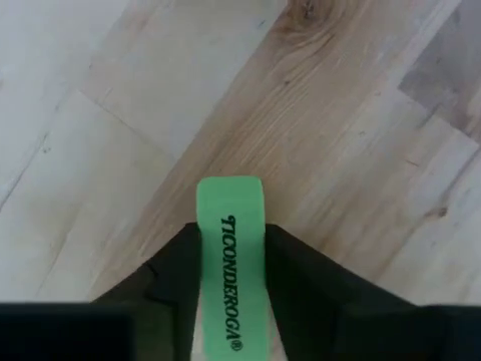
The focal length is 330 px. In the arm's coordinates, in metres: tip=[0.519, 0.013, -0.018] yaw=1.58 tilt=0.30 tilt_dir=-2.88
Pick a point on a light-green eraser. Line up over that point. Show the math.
Light-green eraser: at (229, 217)
Where the gripper would land: (233, 236)
Error right in the picture: about -0.001 m
Error up in the picture: about 0.009 m
Picture right, in the arm's axes = (cos(yaw), sin(yaw)) = (cos(1.58), sin(1.58)) = (-0.009, 1.000)
Picture up, in the arm's axes = (-sin(yaw), cos(yaw)) = (-1.000, -0.009)
Move = error right * picture right + error up * picture up = -0.001 * (-0.009, 1.000) + 0.009 * (-1.000, -0.009) = (-0.009, -0.001) m
Target = tip + move = (0.519, 0.013) + (-0.009, -0.001) = (0.510, 0.012) m
Length of the move = sqrt((-0.009)^2 + (-0.001)^2) = 0.009 m
Lined up to begin with (within 0.02 m)? 0.009 < 0.02, so yes
